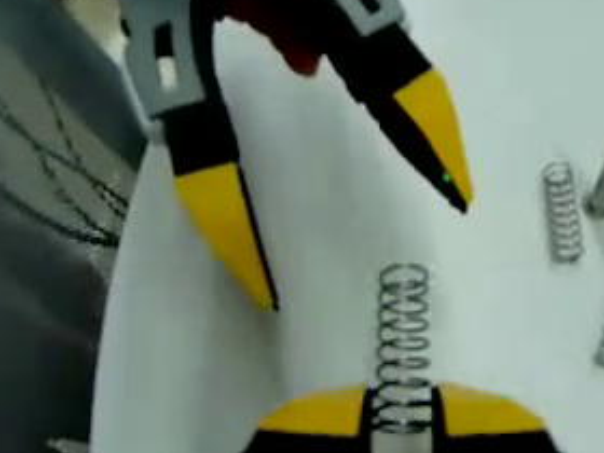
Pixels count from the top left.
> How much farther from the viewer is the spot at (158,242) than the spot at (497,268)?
4.4 centimetres behind.
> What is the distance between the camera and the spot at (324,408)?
I'd estimate 9.2 centimetres.
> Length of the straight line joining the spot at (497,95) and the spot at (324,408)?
The distance is about 22.8 centimetres.
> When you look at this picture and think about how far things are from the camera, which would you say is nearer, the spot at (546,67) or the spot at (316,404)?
The closer one is the spot at (316,404).
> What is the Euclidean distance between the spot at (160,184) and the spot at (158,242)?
Somewhere around 4.0 centimetres.
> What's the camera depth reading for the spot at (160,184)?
Maybe 25.6 centimetres.
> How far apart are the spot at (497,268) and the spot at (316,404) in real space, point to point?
Just about 12.9 centimetres.
